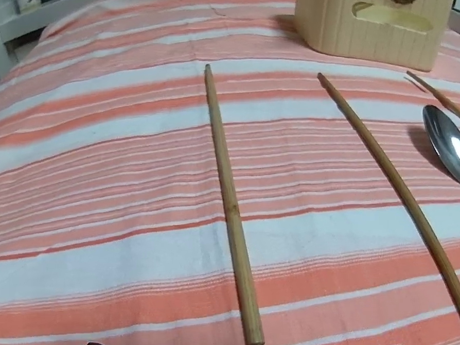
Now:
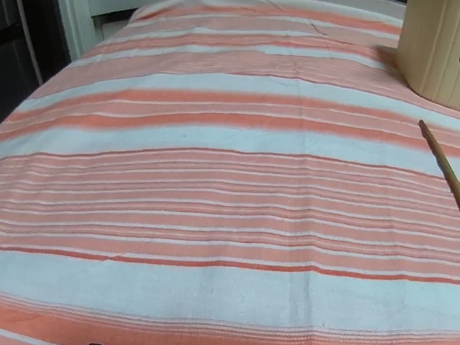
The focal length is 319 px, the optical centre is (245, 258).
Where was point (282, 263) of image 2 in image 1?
[190, 221]
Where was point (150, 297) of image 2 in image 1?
[80, 276]
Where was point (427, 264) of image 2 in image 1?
[333, 195]
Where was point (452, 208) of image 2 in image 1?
[356, 143]
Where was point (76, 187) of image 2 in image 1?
[6, 200]
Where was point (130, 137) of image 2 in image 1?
[48, 145]
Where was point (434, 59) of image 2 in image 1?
[327, 16]
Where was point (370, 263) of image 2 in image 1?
[274, 204]
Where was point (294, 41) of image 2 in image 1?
[194, 27]
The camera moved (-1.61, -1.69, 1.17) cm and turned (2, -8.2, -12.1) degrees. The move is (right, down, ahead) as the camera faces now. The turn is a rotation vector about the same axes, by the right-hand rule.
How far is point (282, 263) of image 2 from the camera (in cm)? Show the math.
In image 1: (190, 221)
Lens distortion: small
Corrected for the turn = (190, 221) rotated by (-2, 8.2, 12.1) degrees = (244, 227)
Disparity in x = 244 - 282 = -38 px
Pixels from centre = 244 - 245 = -1 px
Depth = (focal length × move right - pixels from centre × move ahead) / disparity = (319 × (-1.61) - (-1) × 1.17) / (-38) = (-513.59 - (-1.17)) / (-38) = -512.42 / (-38) = 13.5 cm
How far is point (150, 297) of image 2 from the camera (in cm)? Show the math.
In image 1: (80, 276)
Lens distortion: too large to triangulate
Depth by eye ≈ 12.3 cm
